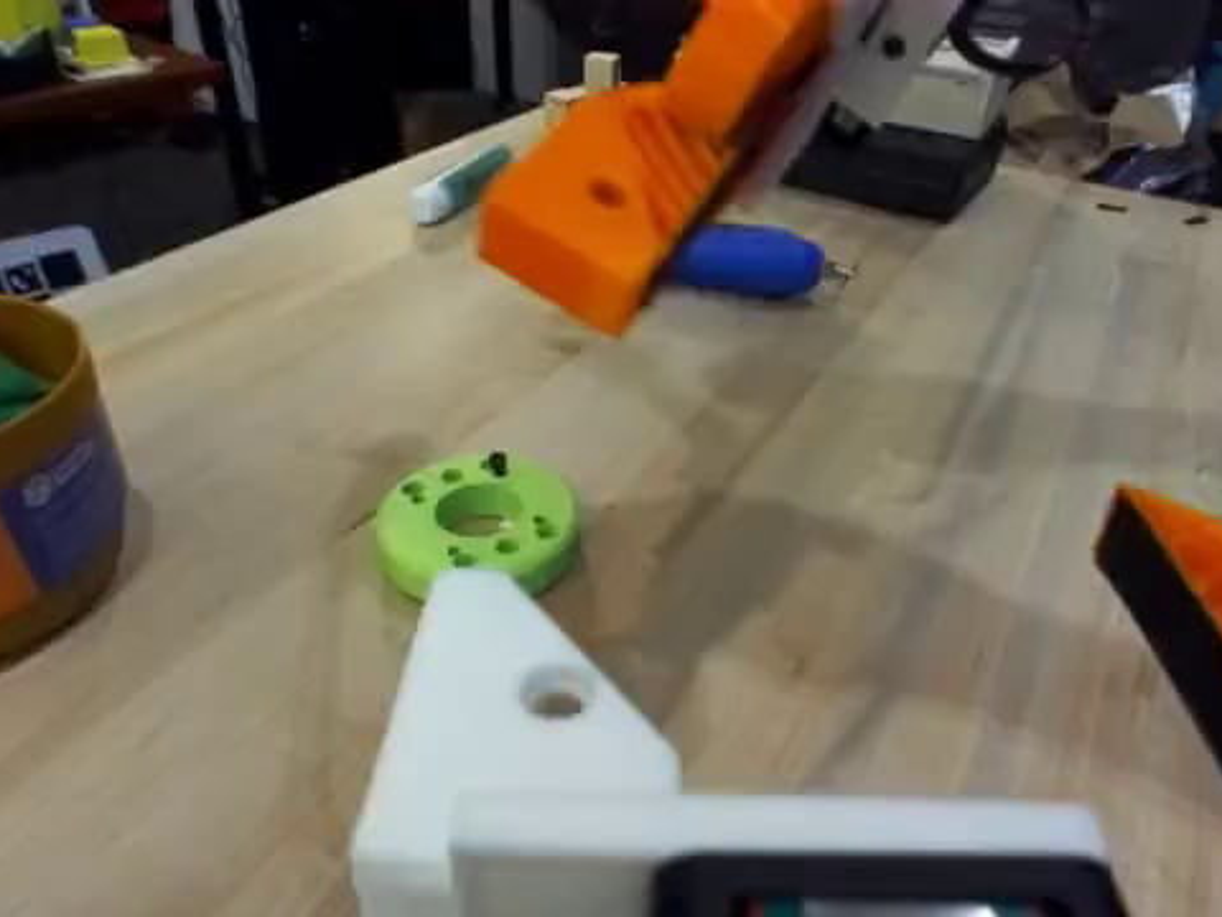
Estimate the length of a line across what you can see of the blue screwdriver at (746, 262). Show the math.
Actual span: about 4.7 cm
Endpoints: (743, 296), (750, 225)
Span in the image = sqrt((750 - 743)^2 + (296 - 225)^2) = 71 px
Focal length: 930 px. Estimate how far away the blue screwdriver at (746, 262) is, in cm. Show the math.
Distance from the camera = focal length * actual span / span in the image = 930 * 4.7 / 71 = 61.6 cm
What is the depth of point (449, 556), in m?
0.388
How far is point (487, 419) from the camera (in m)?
0.506
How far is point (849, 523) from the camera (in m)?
0.451
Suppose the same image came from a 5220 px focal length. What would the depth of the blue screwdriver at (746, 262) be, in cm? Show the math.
Distance from the camera = focal length * actual span / span in the image = 5220 * 4.7 / 71 = 345.5 cm
